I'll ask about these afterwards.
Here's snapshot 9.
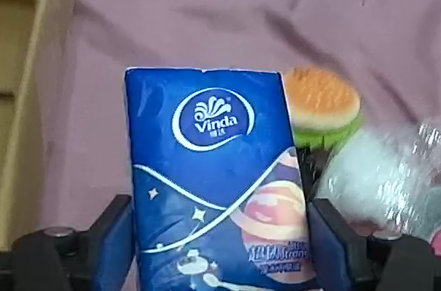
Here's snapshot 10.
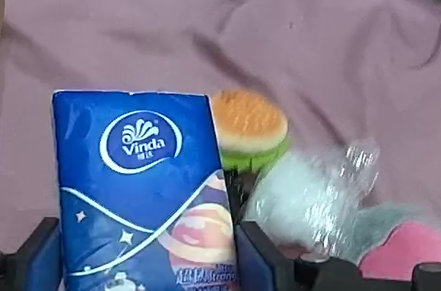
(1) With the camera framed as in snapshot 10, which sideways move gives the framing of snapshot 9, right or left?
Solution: left
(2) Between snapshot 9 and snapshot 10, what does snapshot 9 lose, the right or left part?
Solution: right
